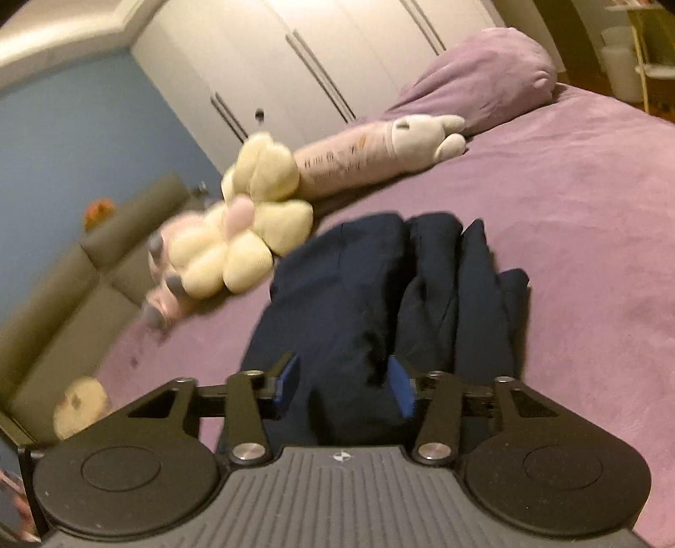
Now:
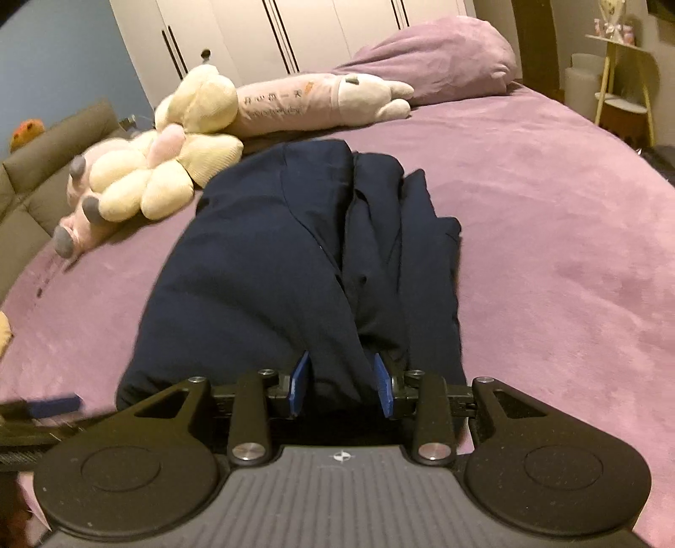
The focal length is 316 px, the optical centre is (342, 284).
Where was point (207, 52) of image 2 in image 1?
[260, 112]
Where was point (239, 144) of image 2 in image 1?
[309, 208]
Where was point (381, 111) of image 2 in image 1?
[437, 152]
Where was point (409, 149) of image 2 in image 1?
[470, 190]
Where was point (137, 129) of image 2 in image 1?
[209, 196]
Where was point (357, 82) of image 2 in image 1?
[407, 126]
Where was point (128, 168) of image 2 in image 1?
[204, 243]
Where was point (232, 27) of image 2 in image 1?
[277, 84]
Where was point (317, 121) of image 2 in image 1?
[378, 173]
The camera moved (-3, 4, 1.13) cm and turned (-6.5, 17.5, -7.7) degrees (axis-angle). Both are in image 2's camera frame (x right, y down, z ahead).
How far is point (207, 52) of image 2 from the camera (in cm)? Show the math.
In image 1: (260, 112)
Lens distortion: too large to triangulate
Estimated depth ≈ 166.5 cm
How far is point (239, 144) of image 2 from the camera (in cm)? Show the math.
In image 1: (309, 208)
Lens distortion: too large to triangulate
Estimated depth ≈ 69.8 cm
